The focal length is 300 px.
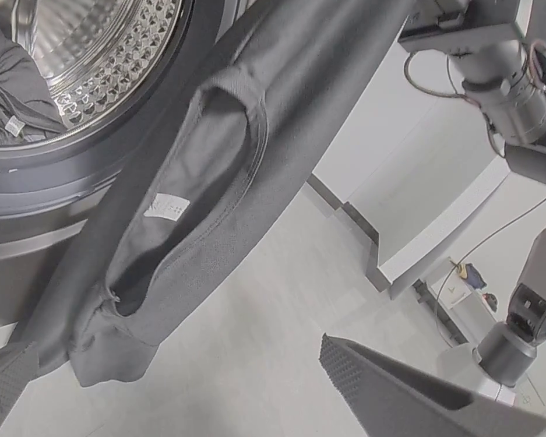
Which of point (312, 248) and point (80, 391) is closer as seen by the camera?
point (80, 391)

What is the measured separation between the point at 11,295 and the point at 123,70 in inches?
15.48

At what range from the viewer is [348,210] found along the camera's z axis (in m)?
2.714

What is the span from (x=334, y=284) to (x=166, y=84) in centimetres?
133.6

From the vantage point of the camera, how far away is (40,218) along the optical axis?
246 mm

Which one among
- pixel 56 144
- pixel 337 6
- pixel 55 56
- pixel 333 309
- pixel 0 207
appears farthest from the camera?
pixel 333 309

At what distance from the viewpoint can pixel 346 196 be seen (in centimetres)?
259.5

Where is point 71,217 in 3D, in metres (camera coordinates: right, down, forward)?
(-0.219, 0.002, 0.283)

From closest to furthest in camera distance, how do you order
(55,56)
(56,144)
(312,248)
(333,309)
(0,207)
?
(0,207) < (56,144) < (55,56) < (333,309) < (312,248)

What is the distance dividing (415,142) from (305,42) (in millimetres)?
2493

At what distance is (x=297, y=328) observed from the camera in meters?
1.007

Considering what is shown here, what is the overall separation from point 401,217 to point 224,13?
2432mm

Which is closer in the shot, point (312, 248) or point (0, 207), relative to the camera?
point (0, 207)

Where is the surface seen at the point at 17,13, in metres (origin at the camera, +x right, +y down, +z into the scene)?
(-0.329, -0.286, 0.254)

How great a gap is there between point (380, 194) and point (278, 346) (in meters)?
1.980

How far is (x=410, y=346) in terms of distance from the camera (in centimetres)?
170.2

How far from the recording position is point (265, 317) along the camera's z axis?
3.018 ft

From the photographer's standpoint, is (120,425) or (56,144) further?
(120,425)

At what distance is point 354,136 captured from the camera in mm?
2389

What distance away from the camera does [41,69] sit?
359mm

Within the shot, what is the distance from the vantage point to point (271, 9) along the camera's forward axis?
0.465 ft

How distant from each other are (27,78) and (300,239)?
1.402 meters

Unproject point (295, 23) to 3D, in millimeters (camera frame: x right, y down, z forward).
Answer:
(18, -101, 144)
